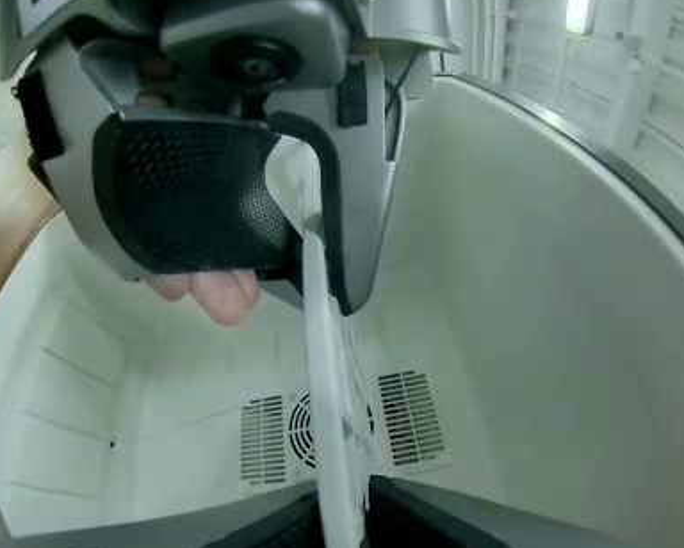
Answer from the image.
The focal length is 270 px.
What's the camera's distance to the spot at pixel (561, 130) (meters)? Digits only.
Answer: 0.10
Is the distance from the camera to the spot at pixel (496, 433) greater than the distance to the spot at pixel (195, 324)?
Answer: no
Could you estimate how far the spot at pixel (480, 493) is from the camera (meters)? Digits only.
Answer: 0.15
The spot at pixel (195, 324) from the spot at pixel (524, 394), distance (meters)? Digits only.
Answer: 0.36
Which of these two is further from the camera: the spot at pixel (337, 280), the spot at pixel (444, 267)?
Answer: spot at pixel (444, 267)
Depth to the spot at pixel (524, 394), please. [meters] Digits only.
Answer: 0.14
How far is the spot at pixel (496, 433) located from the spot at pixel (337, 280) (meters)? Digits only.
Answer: 0.18
